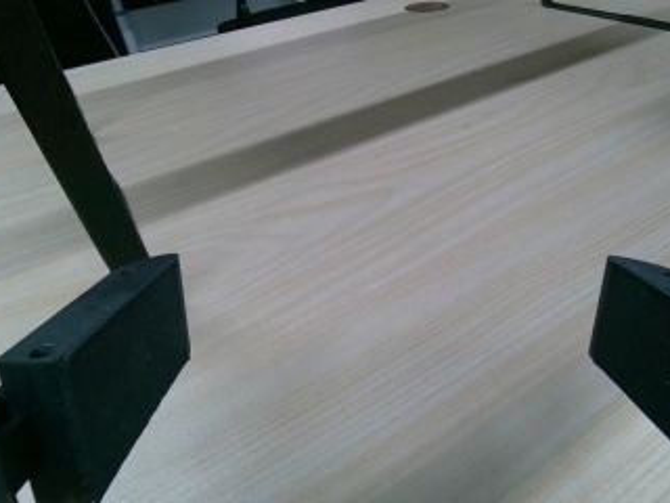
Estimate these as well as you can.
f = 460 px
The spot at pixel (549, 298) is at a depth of 9 in.
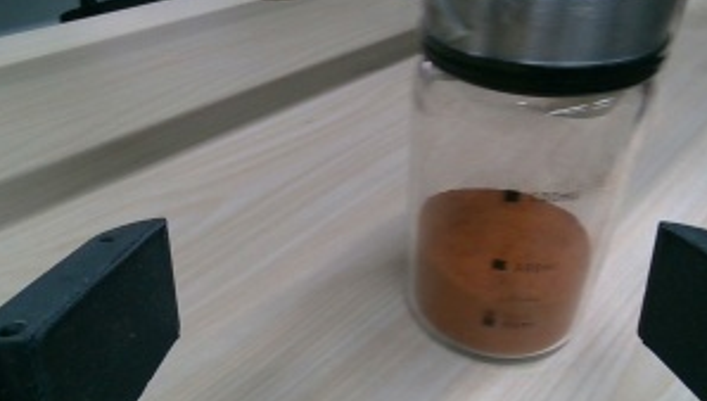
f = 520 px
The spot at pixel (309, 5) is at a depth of 25 in.
